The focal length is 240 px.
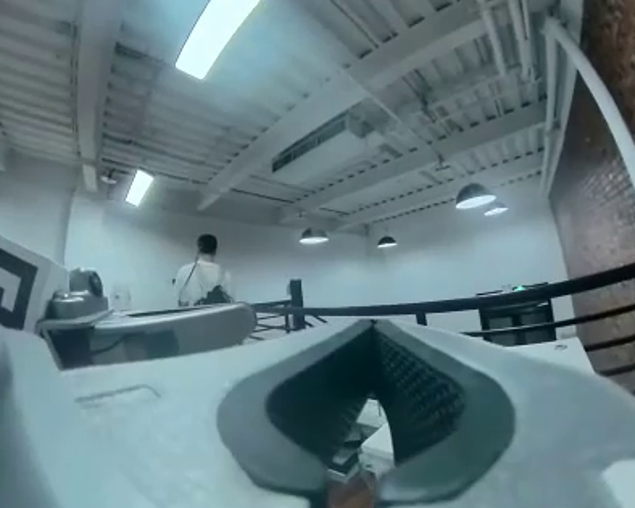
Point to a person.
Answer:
(202, 266)

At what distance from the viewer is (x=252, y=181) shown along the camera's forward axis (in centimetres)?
417.6

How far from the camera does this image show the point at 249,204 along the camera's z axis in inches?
209.19

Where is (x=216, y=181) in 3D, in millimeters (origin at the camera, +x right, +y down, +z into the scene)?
(-1624, -1080, 3757)

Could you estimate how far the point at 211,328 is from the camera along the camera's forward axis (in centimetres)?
16.2

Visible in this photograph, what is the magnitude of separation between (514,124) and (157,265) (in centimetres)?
581.5

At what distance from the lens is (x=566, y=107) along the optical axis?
1.230 m

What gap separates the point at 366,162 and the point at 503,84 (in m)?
2.257

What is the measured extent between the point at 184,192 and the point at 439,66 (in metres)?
4.561

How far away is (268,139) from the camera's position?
2.619 m

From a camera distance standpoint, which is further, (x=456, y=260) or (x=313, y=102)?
(x=456, y=260)

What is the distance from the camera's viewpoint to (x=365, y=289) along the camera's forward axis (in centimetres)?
649.9

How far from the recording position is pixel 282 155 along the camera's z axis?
3.063 metres

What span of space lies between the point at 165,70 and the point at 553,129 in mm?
4059

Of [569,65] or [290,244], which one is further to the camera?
[290,244]

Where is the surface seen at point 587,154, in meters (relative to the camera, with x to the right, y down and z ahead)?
(2.350, -0.773, 1.198)

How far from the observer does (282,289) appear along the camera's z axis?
18.422 feet

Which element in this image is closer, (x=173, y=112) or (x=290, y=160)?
(x=173, y=112)
